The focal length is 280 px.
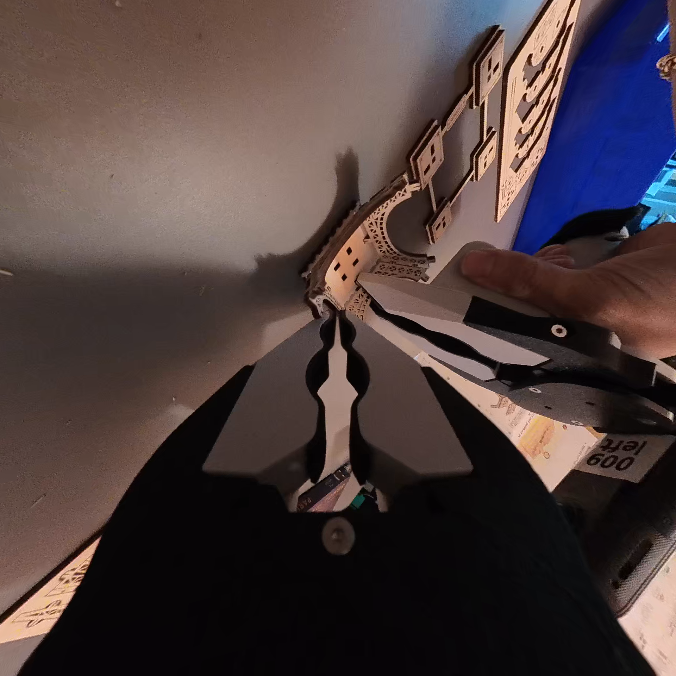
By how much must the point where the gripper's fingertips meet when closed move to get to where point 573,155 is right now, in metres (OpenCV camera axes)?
(0.248, -0.177, 0.145)

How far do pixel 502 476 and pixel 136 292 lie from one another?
4.75 inches

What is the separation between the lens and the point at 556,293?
0.440ft

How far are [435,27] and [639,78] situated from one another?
0.732 feet

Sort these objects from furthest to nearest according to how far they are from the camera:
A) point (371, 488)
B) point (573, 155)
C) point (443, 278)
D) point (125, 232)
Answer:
point (371, 488) > point (573, 155) > point (443, 278) > point (125, 232)

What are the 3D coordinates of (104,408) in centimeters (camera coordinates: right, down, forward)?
(-9.0, 2.7, 11.0)

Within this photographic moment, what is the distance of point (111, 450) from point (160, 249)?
0.090 metres

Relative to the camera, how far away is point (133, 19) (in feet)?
0.221

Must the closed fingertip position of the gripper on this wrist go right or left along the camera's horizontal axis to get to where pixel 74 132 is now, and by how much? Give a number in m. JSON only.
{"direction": "left", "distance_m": 0.065}

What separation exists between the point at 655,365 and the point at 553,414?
2.88 inches

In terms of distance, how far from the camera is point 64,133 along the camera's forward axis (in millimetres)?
69

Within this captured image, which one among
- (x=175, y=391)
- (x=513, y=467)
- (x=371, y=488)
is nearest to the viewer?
(x=513, y=467)

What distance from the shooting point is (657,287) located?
119 mm

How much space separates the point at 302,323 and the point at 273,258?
0.049 meters

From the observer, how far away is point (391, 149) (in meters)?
0.153

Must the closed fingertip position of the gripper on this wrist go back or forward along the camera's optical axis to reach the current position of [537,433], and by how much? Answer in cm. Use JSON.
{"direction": "forward", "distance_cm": 25.7}

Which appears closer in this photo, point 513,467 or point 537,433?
point 513,467

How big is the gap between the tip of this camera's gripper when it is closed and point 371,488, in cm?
84.7

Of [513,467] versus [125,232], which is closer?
[513,467]

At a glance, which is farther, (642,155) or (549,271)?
(642,155)

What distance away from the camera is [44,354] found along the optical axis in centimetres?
8.7

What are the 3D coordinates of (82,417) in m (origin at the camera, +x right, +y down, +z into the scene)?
(-0.095, 0.029, 0.105)

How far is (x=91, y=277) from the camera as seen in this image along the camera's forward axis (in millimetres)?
86

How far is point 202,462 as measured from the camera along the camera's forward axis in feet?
0.214

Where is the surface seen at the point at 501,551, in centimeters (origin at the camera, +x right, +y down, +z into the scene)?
(2.8, 3.6, 4.8)

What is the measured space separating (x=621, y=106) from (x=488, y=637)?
0.387m

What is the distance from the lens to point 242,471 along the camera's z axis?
0.064m
